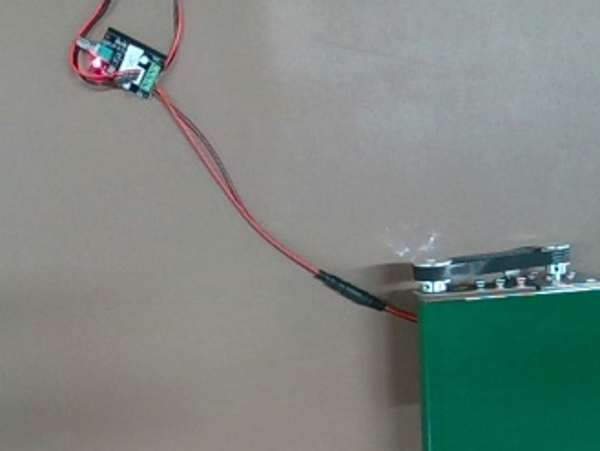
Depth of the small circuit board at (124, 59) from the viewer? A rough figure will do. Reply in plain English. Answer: 53 centimeters.
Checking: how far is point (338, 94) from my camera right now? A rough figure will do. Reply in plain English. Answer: It's about 56 centimeters away.
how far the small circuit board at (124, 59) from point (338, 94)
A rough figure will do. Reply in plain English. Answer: My estimate is 16 centimeters.
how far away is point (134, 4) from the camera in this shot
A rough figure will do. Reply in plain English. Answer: It's about 53 centimeters away.
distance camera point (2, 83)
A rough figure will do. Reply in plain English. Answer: Close to 53 centimeters.
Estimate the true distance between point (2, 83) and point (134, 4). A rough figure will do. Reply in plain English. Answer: ~12 centimeters
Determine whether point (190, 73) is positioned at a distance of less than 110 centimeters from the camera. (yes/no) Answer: Yes
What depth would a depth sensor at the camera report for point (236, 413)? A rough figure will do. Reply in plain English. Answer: Roughly 57 centimeters from the viewpoint.
